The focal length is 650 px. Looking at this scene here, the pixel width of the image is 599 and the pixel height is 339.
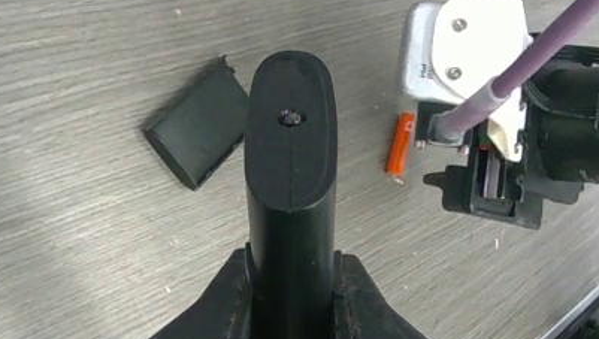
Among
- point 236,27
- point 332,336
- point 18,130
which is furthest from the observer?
point 236,27

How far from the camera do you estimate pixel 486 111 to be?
0.791ft

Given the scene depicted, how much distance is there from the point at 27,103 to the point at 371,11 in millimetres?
228

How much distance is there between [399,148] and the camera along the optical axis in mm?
418

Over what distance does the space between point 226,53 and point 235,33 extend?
0.042 feet

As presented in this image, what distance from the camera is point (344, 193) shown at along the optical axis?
0.394 metres

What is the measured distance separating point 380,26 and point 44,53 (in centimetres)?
22.1

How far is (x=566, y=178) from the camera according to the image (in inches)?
12.42

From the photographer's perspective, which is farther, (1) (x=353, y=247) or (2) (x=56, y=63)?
(1) (x=353, y=247)

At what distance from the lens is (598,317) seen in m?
0.588

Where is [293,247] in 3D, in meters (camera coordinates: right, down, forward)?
(-0.001, 0.012, 0.100)

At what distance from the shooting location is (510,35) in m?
0.261

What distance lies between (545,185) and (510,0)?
0.103 m

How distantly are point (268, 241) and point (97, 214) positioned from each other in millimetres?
210

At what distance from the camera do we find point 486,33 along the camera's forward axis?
0.258 m

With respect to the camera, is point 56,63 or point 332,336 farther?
point 56,63

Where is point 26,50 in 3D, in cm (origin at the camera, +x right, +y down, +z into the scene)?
(-11.6, -5.1, 27.4)

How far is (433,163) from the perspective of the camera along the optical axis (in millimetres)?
452

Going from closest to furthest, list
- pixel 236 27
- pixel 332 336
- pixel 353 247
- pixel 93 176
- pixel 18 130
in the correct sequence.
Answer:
1. pixel 332 336
2. pixel 18 130
3. pixel 93 176
4. pixel 236 27
5. pixel 353 247

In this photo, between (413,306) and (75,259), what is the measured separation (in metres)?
0.235

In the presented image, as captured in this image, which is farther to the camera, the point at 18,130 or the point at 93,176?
the point at 93,176

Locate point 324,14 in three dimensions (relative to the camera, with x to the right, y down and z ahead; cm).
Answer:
(1.5, -9.3, 39.0)

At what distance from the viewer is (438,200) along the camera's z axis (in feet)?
1.487
